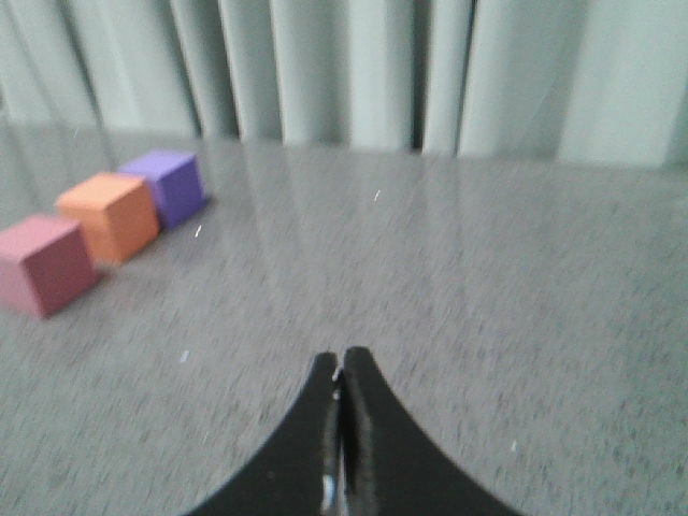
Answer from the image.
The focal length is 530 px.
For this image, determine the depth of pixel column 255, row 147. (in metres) 0.764 metres.
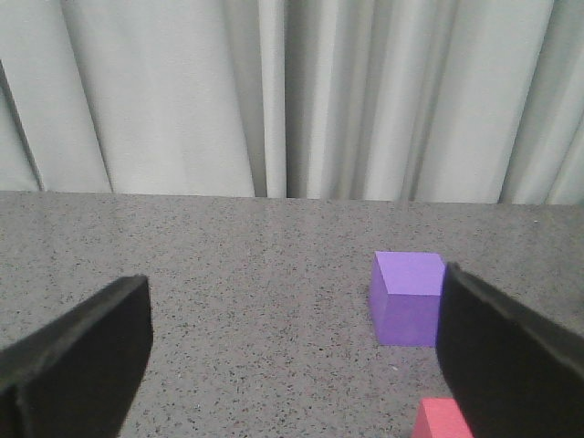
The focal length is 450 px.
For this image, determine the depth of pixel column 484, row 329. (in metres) 0.087 metres.
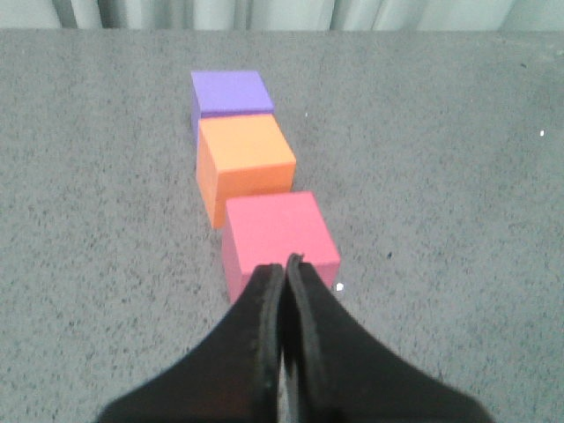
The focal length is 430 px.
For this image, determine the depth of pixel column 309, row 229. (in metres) 0.267 metres.
